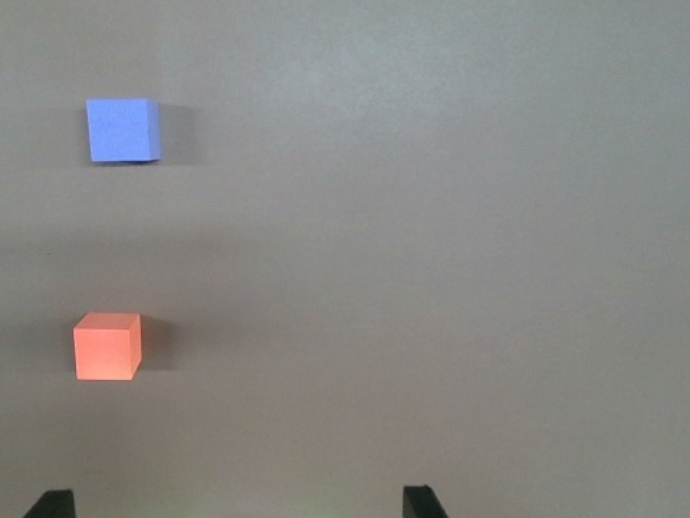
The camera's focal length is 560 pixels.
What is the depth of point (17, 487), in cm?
73.4
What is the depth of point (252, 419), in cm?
71.1
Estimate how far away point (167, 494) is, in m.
0.740
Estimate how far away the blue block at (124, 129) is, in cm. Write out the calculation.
Actual span: about 6.8 cm
Edges: (89, 132), (158, 127)
Apparent span = sqrt((158 - 89)^2 + (132 - 127)^2) = 69 px
Depth = focal length * actual span / apparent span = 560 * 6.8 / 69 = 55.2 cm
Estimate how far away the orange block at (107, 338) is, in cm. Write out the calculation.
Actual span: about 7.8 cm
Edges: (107, 312), (107, 379)
Apparent span = 379 - 312 = 67 px
Depth = focal length * actual span / apparent span = 560 * 7.8 / 67 = 65.2 cm
